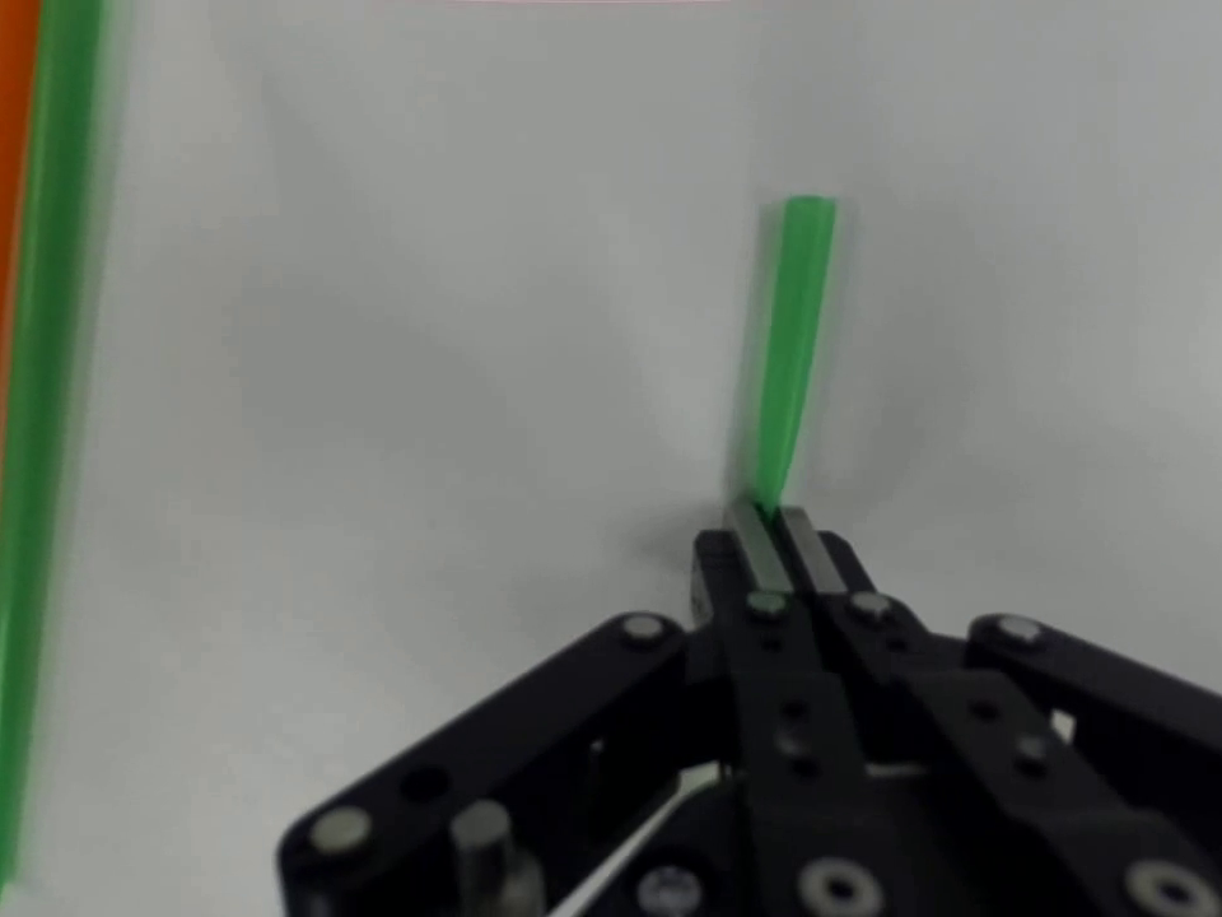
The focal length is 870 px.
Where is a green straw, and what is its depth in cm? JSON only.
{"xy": [808, 212], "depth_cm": 14.2}
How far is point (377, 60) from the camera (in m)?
0.135
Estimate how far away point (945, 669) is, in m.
0.114
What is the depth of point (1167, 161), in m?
0.139
